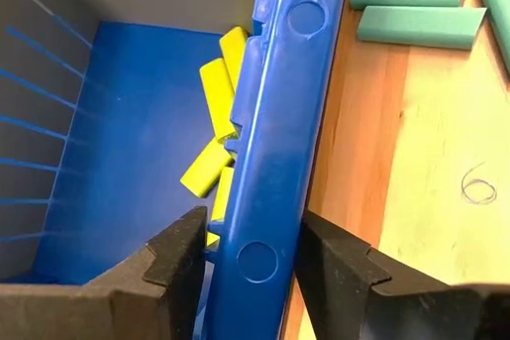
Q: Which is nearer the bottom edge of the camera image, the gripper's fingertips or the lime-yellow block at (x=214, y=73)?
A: The gripper's fingertips are nearer the bottom of the camera image than the lime-yellow block at (x=214, y=73).
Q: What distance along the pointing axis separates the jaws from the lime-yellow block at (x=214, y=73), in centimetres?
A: The lime-yellow block at (x=214, y=73): 18.3 cm.
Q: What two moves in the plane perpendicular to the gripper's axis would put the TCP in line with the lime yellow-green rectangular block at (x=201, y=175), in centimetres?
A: The in-plane displacement from the gripper axis to the lime yellow-green rectangular block at (x=201, y=175) amounts to 2.8 cm to the left and 4.3 cm down.
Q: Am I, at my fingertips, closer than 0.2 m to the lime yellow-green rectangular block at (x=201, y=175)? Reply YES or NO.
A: YES
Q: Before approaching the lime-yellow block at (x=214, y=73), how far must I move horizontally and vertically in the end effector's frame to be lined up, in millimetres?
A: The sideways and vertical offset from the gripper's axis to the lime-yellow block at (x=214, y=73) is 17 mm to the left and 35 mm up.
